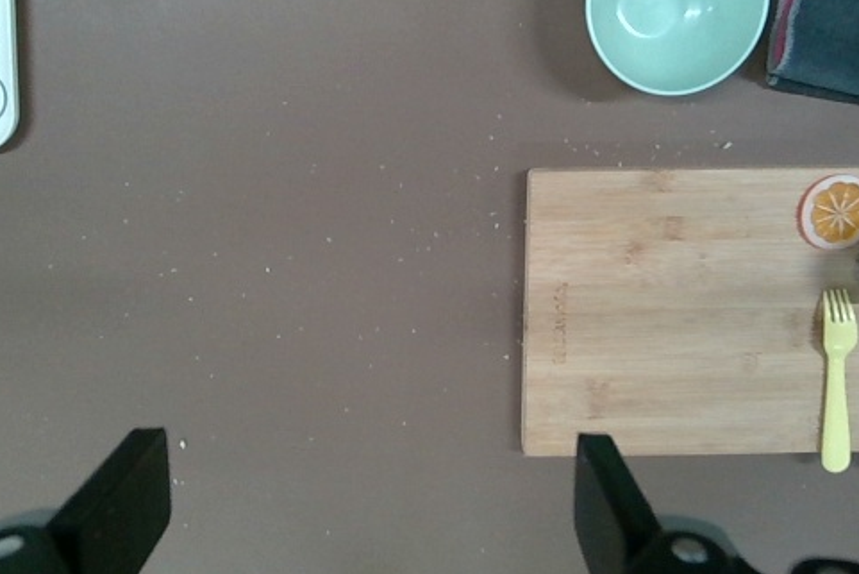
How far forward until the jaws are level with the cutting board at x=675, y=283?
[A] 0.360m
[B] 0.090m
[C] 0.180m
A
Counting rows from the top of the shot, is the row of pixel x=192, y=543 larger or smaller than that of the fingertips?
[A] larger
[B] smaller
A
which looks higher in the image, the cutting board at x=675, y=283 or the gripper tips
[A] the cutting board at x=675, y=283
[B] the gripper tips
A
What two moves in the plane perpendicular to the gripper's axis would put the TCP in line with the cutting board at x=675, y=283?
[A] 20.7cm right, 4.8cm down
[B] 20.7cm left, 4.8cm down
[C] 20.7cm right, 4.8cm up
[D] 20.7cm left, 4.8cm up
A
